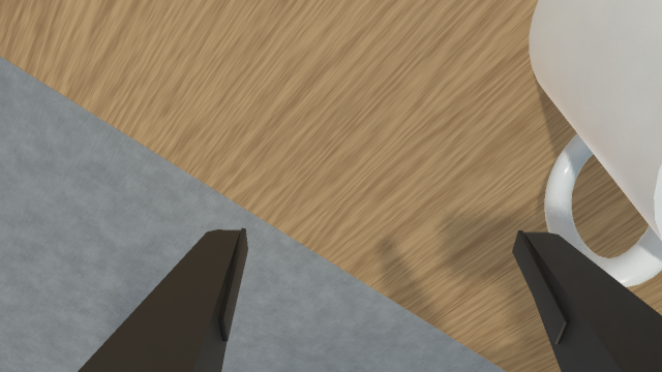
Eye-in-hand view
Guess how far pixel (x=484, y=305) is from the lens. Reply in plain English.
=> Pixel (x=484, y=305) lies at roughly 0.283 m from the camera.
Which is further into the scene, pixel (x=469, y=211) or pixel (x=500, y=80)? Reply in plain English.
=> Between pixel (x=469, y=211) and pixel (x=500, y=80), the more distant from the lens is pixel (x=469, y=211).
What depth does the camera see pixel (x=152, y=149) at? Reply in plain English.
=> From the lens, pixel (x=152, y=149) is about 0.233 m away.
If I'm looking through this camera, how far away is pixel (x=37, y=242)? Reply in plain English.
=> The depth at pixel (x=37, y=242) is 1.522 m.
